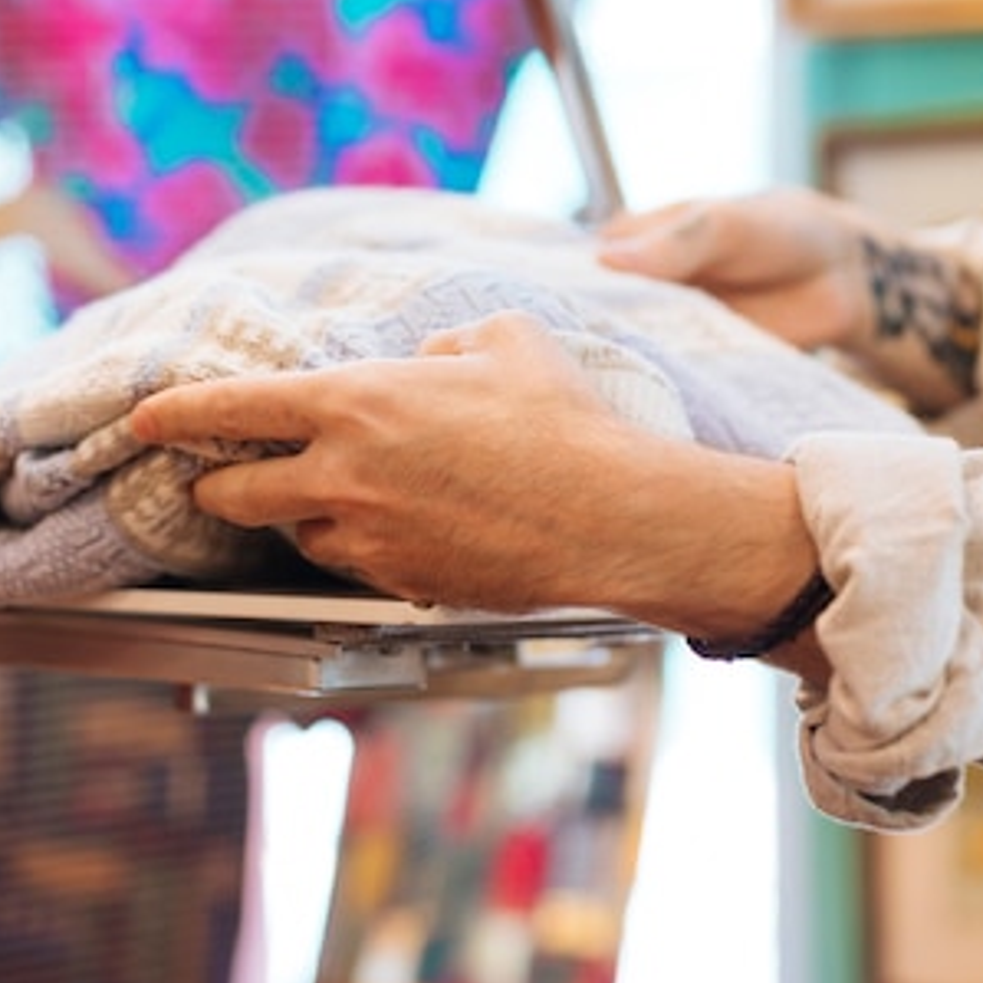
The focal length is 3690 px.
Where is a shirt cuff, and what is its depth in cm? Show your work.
Location: (895, 632)
Edges: (882, 435), (905, 826)
Size in pixels = √((905 − 882)² + (826 − 435)²) = 392 px
Physical size ≈ 11.3 cm
Distance = focal length × physical size ÷ size in pixels = 3690 × 11.3 ÷ 392 = 106.4 cm
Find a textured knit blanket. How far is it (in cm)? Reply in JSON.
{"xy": [238, 310], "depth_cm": 110.6}
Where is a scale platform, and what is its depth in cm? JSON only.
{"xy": [304, 646], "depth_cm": 107.8}
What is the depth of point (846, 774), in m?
1.08
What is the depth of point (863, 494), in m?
1.08
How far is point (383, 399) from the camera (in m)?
1.07
